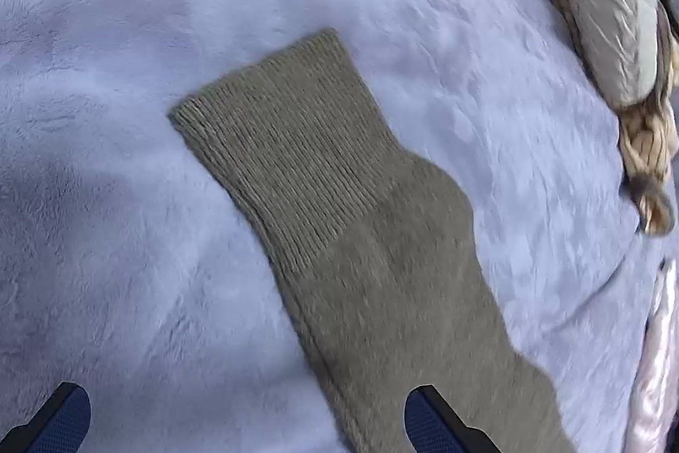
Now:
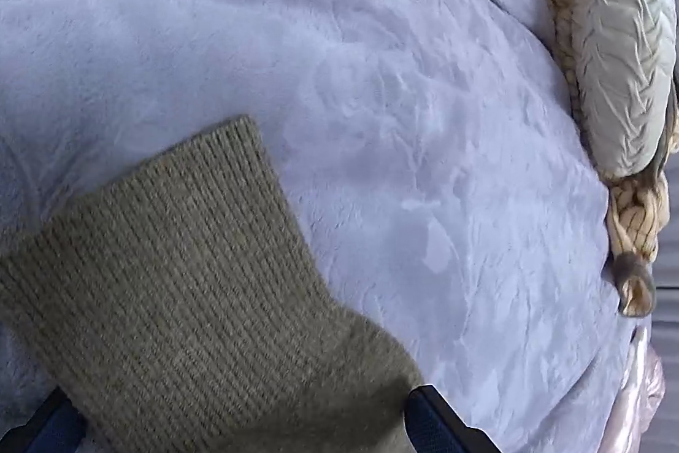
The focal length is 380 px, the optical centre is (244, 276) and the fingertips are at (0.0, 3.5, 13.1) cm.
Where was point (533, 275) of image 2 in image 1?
[546, 166]
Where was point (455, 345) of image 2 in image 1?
[488, 199]
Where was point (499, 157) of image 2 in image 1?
[500, 68]
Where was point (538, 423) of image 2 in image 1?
[573, 308]
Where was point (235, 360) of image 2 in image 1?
[346, 171]
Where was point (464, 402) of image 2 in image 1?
[502, 249]
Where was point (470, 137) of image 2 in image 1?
[474, 50]
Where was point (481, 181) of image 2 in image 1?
[488, 85]
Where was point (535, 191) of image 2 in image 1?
[539, 102]
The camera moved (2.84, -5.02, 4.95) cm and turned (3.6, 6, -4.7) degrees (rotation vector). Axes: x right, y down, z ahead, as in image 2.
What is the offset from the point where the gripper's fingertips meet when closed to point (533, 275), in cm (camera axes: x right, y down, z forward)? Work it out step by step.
Same point in image 1: (546, 166)
Lens distortion: too large to triangulate
Depth by eye ≈ 19.1 cm
Right of the camera ≈ 18.5 cm
Down from the camera ≈ -0.1 cm
Offset = (right, down, depth) − fingertips = (18.5, -0.1, 19.1) − (0.0, 3.5, 13.1) = (18.5, -3.6, 6.0) cm
Is that point where the fingertips would close? no
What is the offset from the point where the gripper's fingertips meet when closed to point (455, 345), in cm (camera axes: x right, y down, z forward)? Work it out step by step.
Same point in image 1: (488, 199)
Lens distortion: too large to triangulate
Depth by eye ≈ 14.2 cm
Right of the camera ≈ 9.0 cm
Down from the camera ≈ 2.9 cm
Offset = (right, down, depth) − fingertips = (9.0, 2.9, 14.2) − (0.0, 3.5, 13.1) = (9.0, -0.6, 1.1) cm
Is that point where the fingertips would close? no
